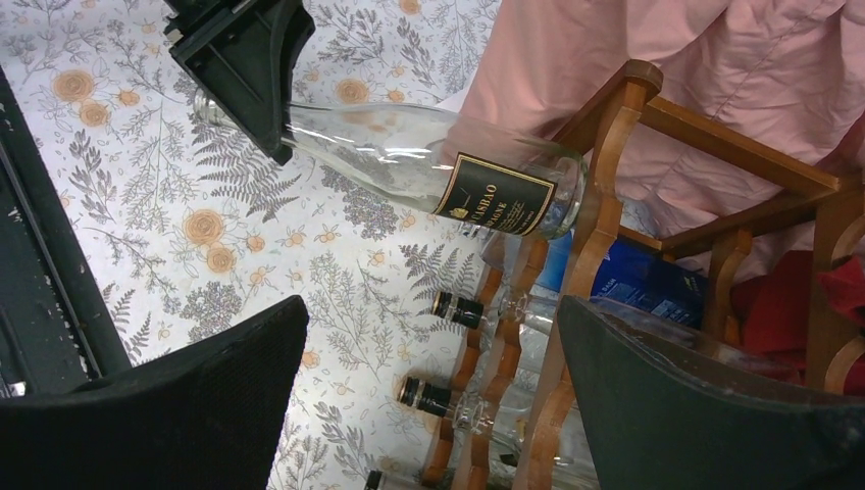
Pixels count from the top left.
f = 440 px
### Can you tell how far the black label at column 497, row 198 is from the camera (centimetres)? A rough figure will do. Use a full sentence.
The z-distance from the camera to the black label at column 497, row 198 is 34 centimetres.

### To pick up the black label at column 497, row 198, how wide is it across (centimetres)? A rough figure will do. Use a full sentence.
Side to side, the width of the black label at column 497, row 198 is about 5 centimetres.

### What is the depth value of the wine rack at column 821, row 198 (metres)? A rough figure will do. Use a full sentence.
In camera coordinates, the wine rack at column 821, row 198 has a depth of 0.36 metres.

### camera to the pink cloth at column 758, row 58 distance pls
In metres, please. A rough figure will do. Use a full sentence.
Measured from the camera, the pink cloth at column 758, row 58 is 0.29 metres away.

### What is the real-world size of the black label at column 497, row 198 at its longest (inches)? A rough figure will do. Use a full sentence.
Judging from the image, the black label at column 497, row 198 is about 3 inches long.

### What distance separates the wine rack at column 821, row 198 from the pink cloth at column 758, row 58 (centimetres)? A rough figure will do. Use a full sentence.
The 3D distance between the wine rack at column 821, row 198 and the pink cloth at column 758, row 58 comes to 15 centimetres.

